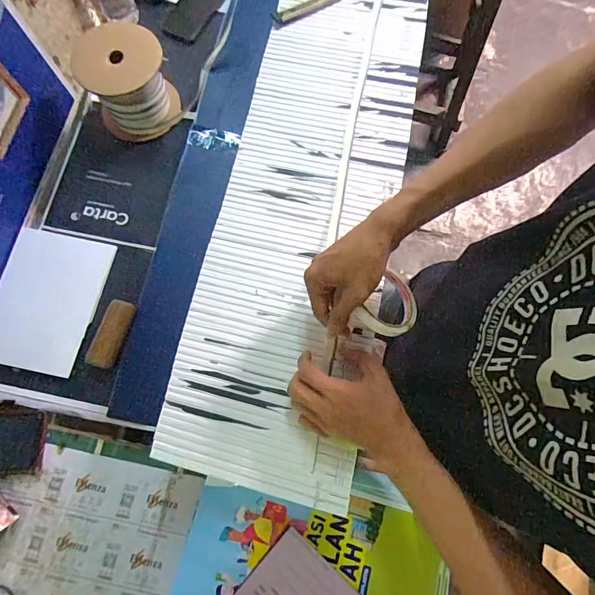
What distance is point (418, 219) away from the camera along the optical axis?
1.227ft

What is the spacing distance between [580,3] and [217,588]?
9.602ft

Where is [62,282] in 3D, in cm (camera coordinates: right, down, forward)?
(-41.1, -2.7, 67.1)

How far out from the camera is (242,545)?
47.1cm

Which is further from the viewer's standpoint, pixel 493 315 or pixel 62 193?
pixel 62 193

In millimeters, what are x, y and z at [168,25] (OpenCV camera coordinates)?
(-262, -553, 780)

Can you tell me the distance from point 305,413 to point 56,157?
27.34 inches

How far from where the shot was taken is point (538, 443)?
0.258 meters

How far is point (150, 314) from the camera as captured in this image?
2.098 ft

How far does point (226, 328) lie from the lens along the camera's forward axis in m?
0.472

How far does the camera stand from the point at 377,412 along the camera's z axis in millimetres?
402

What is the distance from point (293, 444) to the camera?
0.439m

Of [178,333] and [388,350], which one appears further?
[178,333]

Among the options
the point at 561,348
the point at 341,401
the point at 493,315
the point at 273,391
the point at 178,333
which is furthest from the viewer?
the point at 178,333

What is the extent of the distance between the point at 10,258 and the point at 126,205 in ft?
0.720

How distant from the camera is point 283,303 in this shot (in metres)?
0.480

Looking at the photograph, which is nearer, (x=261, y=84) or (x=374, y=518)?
(x=374, y=518)

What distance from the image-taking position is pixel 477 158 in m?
0.357

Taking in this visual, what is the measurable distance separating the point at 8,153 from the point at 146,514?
0.605 m

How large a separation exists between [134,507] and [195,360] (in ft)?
0.842

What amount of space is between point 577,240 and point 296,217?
316mm

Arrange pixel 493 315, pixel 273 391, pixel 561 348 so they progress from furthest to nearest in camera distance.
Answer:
pixel 273 391, pixel 493 315, pixel 561 348

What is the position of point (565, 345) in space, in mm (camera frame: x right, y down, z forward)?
(178, 32, 254)
